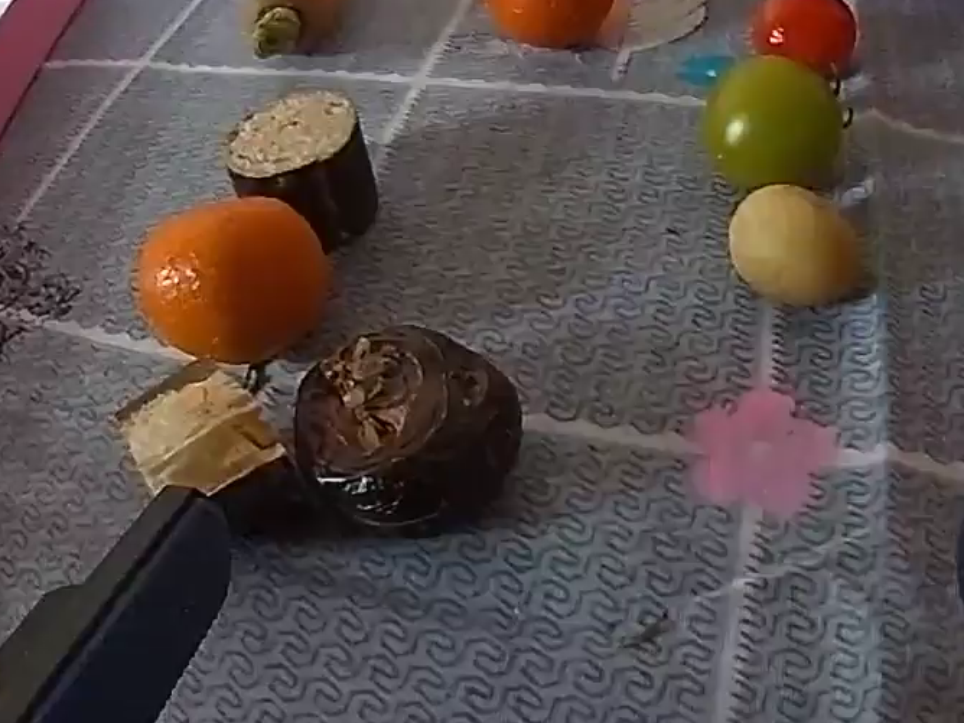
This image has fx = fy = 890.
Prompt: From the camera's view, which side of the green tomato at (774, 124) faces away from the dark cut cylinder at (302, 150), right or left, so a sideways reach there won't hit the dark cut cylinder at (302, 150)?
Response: right

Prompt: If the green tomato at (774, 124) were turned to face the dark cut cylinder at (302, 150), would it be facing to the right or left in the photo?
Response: left

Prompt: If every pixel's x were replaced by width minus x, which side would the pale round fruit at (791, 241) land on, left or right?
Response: left

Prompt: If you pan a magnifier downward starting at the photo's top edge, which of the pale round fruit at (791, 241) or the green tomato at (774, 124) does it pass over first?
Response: the green tomato

